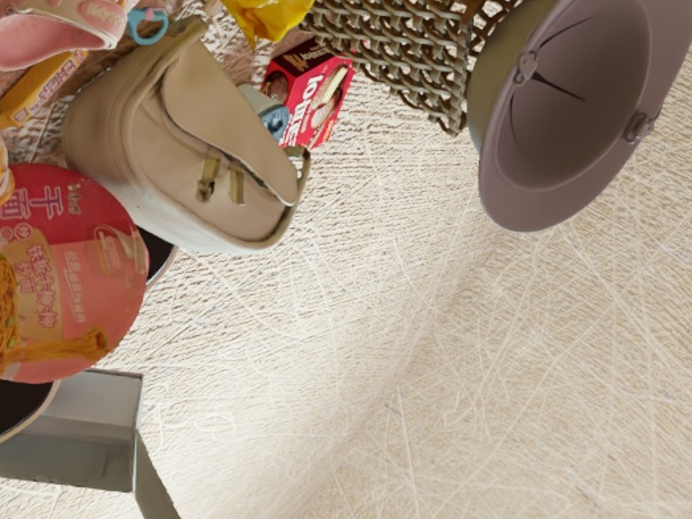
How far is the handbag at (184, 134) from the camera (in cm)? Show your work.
Edges: (120, 58), (263, 250)
Actual size ~ 20.6 cm
Apparent size = sqrt((263 - 120)**2 + (250 - 58)**2) = 239 px
Focal length ~ 1210 px
Distance = focal length * actual size / apparent size = 1210 * 20.6 / 239 = 104.3 cm
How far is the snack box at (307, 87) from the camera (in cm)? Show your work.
Edges: (307, 37), (307, 150)
Actual size ~ 12.7 cm
Apparent size = 150 - 37 = 113 px
Distance = focal length * actual size / apparent size = 1210 * 12.7 / 113 = 136.0 cm
